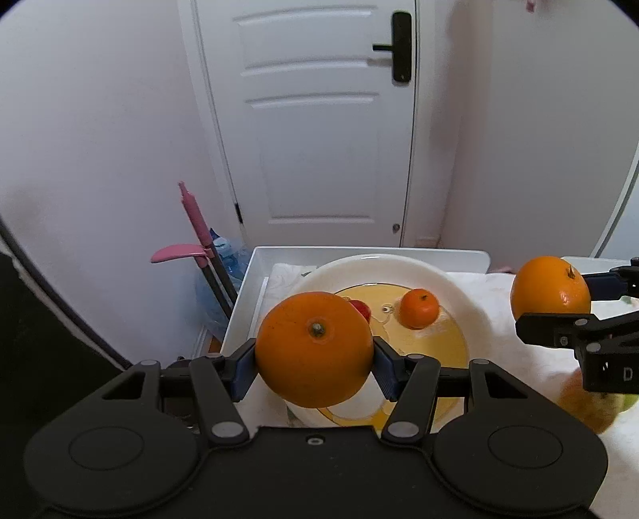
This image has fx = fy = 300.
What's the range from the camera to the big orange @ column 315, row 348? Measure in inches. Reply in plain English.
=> The distance from the camera to the big orange @ column 315, row 348 is 4.7 inches.
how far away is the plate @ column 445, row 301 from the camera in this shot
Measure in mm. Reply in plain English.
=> The distance between the lens and the plate @ column 445, row 301 is 281 millimetres.
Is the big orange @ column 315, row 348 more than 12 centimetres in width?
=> No.
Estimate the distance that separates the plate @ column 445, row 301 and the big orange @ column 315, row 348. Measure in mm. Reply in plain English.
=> Going straight from the plate @ column 445, row 301 to the big orange @ column 315, row 348 covers 210 millimetres.
